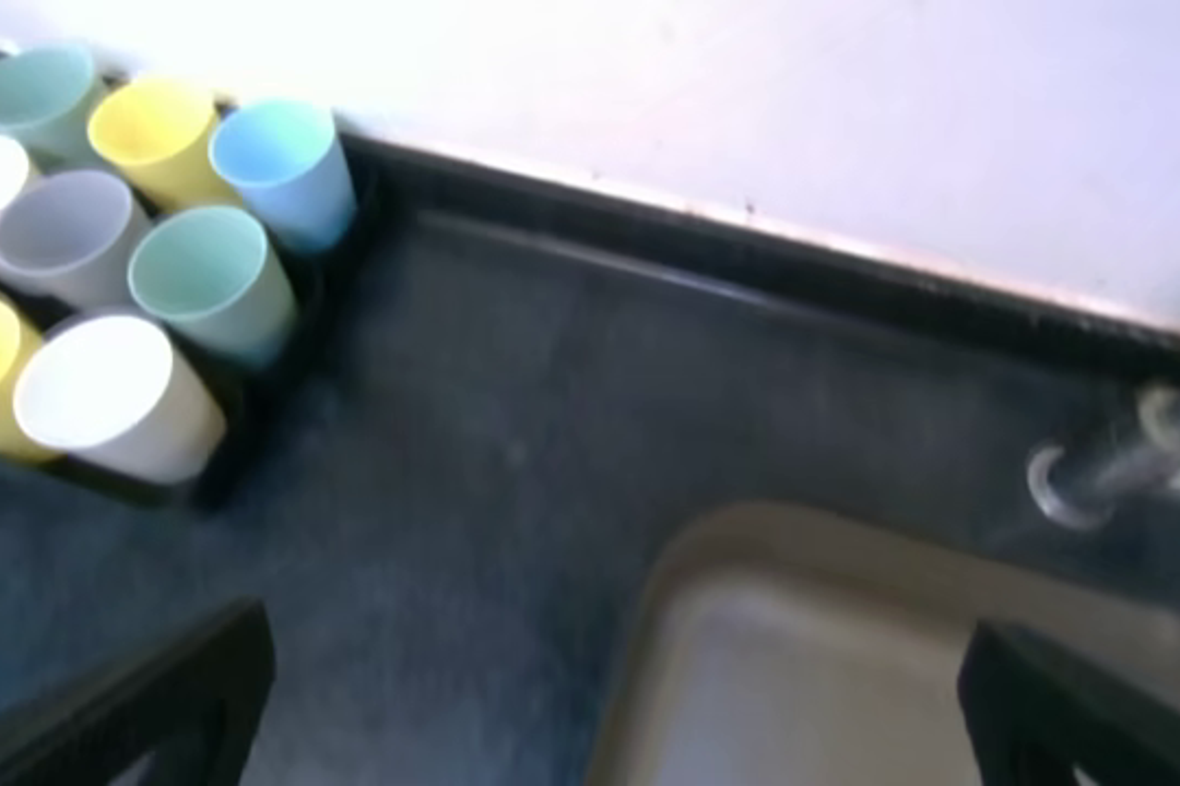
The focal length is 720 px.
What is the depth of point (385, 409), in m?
0.448
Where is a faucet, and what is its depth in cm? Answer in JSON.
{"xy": [1174, 439], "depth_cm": 34.4}
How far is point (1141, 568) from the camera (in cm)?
40.3
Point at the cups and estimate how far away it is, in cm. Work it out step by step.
Pixel: (208, 271)
Edge pixels: (188, 334), (255, 219)
Span in pixels = √((255 - 188)² + (334 - 219)²) = 133 px
Physical span ≈ 7.8 cm
Depth = focal length · physical span / span in pixels = 720 · 7.8 / 133 = 42.2 cm
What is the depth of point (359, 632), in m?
0.383
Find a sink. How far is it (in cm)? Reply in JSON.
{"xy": [846, 658], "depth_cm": 37.9}
